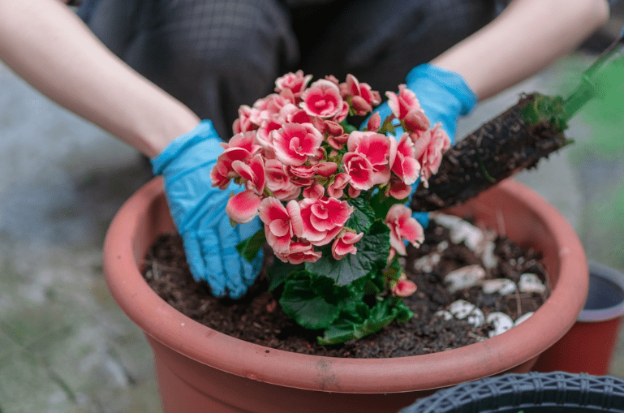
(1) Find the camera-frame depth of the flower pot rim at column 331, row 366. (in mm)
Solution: Approx. 596 millimetres
